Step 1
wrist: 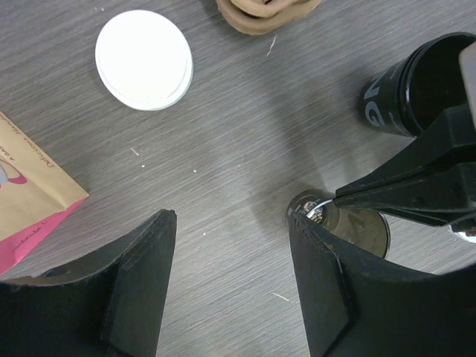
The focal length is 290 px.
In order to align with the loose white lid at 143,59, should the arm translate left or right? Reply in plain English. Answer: I'd say left.
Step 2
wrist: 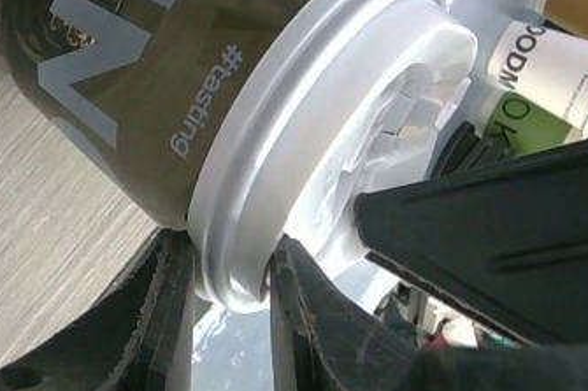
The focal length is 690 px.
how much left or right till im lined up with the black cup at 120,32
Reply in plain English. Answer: Probably 2.3 cm left.
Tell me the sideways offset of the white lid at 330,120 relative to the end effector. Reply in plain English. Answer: 1.9 cm right to line up with the white lid at 330,120.
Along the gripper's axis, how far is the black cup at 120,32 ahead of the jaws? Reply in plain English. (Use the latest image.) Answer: 3.6 cm.
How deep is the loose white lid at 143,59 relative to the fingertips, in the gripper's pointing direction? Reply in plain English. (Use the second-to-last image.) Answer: About 18.2 cm along the axis.
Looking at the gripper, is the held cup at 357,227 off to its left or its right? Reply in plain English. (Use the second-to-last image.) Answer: Hmm, right.
